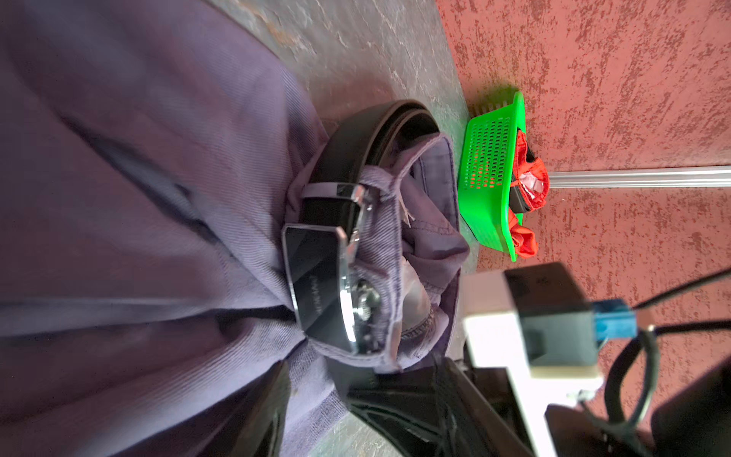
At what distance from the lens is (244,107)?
0.416ft

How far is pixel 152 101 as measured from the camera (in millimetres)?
96

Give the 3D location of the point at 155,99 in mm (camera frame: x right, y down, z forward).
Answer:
(-79, -45, 97)

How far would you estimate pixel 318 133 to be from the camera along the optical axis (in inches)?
6.85

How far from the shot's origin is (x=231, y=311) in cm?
13.2

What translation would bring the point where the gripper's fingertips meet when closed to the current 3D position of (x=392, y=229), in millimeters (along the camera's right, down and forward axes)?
(15, -49, 41)

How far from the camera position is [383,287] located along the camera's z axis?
0.134 meters

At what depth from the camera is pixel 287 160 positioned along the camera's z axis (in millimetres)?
150

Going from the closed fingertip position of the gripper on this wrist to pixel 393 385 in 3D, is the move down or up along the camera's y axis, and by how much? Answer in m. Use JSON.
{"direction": "down", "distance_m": 0.047}

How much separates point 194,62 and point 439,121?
1.247 ft

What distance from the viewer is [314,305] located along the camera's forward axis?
0.135 m

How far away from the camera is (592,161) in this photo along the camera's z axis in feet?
2.144

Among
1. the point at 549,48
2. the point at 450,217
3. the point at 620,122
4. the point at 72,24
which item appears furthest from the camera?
the point at 620,122

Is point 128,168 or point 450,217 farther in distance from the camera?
point 450,217

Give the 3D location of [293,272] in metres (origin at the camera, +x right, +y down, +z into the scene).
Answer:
(-0.036, 0.023, 0.134)

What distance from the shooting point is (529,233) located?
0.661 meters

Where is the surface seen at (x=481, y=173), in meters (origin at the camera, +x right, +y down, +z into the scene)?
(0.226, -0.095, 0.488)

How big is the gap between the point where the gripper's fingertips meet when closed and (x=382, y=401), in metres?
0.089

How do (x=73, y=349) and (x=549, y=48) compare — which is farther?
(x=549, y=48)

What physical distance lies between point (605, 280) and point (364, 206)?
0.800m

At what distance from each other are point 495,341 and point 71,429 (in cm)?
15.2

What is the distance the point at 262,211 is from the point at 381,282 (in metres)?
0.070

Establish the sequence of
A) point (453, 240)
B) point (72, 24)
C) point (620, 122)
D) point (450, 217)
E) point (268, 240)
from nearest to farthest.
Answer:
point (72, 24) < point (268, 240) < point (453, 240) < point (450, 217) < point (620, 122)

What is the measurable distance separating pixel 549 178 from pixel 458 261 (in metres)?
0.706

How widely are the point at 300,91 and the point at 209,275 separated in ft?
0.368

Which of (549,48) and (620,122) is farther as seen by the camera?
(620,122)

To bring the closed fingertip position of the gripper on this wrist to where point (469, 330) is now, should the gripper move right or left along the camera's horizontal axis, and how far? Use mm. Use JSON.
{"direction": "right", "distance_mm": 49}
